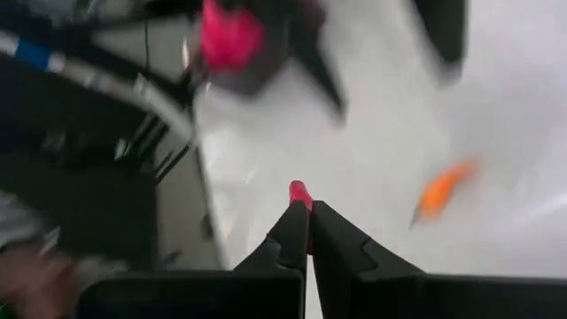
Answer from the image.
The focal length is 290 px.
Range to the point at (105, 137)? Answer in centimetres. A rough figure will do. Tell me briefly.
The point at (105, 137) lies at roughly 63 centimetres from the camera.
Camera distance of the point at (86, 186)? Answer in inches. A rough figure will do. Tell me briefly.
From the viewpoint of this photo, the point at (86, 186) is 25 inches away.
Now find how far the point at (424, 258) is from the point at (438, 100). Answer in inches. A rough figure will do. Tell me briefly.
Taking depth into account, the point at (438, 100) and the point at (424, 258) are 5 inches apart.
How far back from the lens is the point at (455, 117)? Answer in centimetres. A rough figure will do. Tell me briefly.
The z-distance from the camera to the point at (455, 117) is 24 centimetres.
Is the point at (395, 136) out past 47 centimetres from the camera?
No
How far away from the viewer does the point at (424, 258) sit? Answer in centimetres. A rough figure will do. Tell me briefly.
Measured from the camera, the point at (424, 258) is 23 centimetres away.
